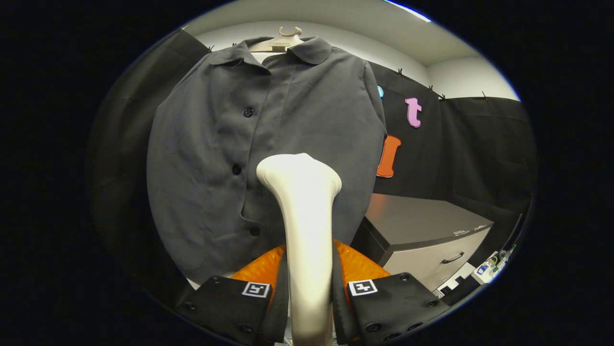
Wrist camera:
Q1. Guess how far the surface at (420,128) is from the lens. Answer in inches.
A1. ~40.6in

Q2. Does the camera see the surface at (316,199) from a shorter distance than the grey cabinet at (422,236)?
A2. yes

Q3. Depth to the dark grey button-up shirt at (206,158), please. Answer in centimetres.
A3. ~20.9cm

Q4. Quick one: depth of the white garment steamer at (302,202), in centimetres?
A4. ~12.5cm

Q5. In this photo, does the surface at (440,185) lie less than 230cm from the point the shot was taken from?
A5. yes

